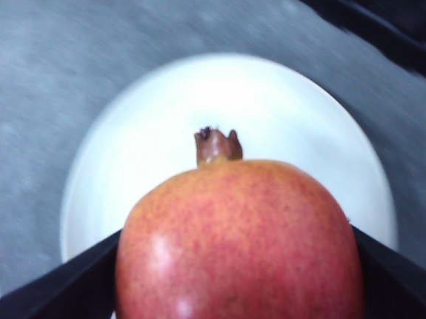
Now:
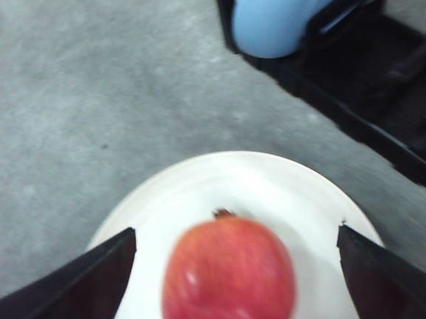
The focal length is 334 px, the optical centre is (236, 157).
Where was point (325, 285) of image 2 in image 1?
hidden
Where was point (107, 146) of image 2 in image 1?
[74, 71]
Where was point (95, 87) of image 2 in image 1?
[50, 6]
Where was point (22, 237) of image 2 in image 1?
[11, 174]
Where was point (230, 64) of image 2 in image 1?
out of view
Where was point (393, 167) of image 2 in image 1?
[380, 53]
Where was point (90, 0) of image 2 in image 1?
out of view
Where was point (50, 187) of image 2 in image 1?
[27, 121]
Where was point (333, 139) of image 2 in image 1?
[313, 29]
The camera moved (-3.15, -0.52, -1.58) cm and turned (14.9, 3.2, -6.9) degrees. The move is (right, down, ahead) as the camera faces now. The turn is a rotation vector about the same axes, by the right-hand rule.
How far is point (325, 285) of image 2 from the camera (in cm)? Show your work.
Same point in image 1: hidden, so can't triangulate
Depth by eye: about 22.3 cm
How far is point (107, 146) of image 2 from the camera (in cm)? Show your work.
Same point in image 1: (74, 71)
Lens distortion: small
Corrected for the turn = (74, 71) rotated by (-14.9, -3.2, 6.9) degrees = (64, 139)
Parallax in x = 64 - 107 = -43 px
Pixels from centre = 64 - 236 = -172 px
Depth = (focal length * move right - pixels from centre * move ahead) / parallax = (334 * (-3.15) - (-172) * (-1.58)) / (-43) = (-1052.1 - 271.76) / (-43) = -1323.86 / (-43) = 30.8 cm
